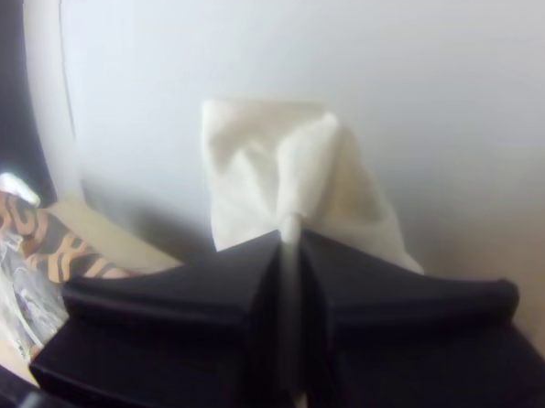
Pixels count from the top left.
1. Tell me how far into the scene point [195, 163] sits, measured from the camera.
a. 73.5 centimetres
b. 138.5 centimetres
a.
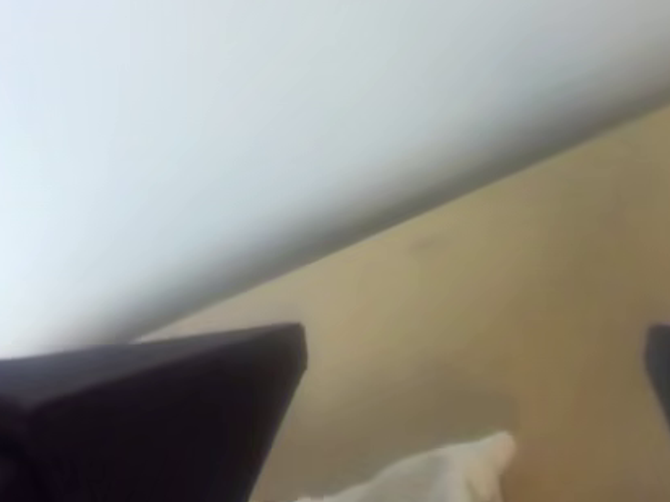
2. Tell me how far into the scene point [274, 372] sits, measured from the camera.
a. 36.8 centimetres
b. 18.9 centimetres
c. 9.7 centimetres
c.
